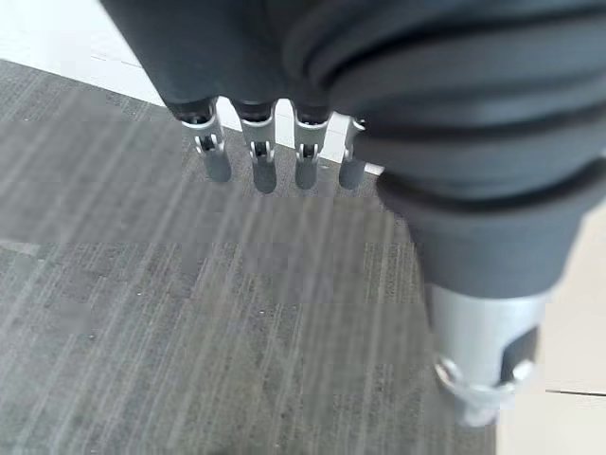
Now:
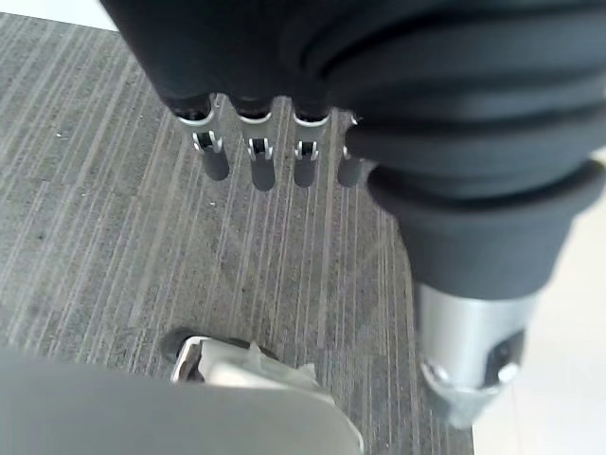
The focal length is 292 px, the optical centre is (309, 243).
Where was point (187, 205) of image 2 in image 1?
[236, 312]
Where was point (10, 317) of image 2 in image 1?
[54, 425]
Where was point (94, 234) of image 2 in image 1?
[144, 339]
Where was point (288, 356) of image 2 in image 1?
out of view
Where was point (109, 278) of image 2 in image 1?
[153, 391]
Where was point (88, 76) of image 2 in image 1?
[155, 162]
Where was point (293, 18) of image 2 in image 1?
on the gripper
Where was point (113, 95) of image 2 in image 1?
[177, 185]
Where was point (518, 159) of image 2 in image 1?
on the gripper
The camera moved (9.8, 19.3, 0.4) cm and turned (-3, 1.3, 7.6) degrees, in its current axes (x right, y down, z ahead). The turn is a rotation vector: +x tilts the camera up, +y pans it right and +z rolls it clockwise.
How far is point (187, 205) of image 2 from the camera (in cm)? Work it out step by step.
In image 1: (236, 312)
Lens distortion: small
Corrected for the turn = (236, 312) rotated by (3, -1.3, -7.6) degrees = (239, 306)
Disparity in y = 306 − 205 = 101 px
Pixels from centre = 306 − 243 = 63 px
Depth = (focal length × move down − pixels from centre × move ahead) / disparity = (292 × 19.3 − 63 × 0.4) / 101 = (5635.6 − 25.2) / 101 = 5610.4 / 101 = 55.5 cm
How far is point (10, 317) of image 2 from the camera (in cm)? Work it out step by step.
In image 1: (54, 425)
Lens distortion: small
Corrected for the turn = (54, 425) rotated by (3, -1.3, -7.6) degrees = (76, 439)
Disparity in y = 439 − 317 = 122 px
Pixels from centre = 439 − 243 = 196 px
Depth = (focal length × move down − pixels from centre × move ahead) / disparity = (292 × 19.3 − 196 × 0.4) / 122 = (5635.6 − 78.4) / 122 = 5557.2 / 122 = 45.6 cm
